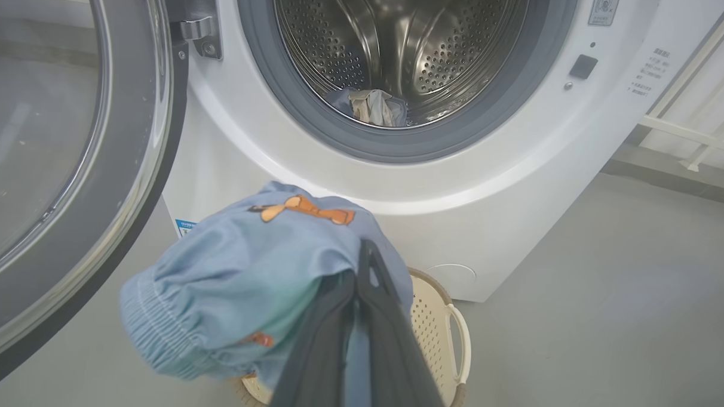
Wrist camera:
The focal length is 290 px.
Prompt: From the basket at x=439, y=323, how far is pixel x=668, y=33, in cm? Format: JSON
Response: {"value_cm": 42.5}

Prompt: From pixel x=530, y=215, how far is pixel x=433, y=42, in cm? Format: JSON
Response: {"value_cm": 40.2}

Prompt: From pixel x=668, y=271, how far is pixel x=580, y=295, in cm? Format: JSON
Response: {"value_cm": 35.2}

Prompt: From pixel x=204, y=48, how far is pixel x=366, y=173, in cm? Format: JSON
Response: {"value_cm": 23.2}

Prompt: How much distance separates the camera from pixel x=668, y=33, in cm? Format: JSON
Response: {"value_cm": 25.4}

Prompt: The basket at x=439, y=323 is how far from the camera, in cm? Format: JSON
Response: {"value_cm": 43.7}

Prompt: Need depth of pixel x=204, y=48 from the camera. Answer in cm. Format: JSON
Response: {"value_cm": 29.2}

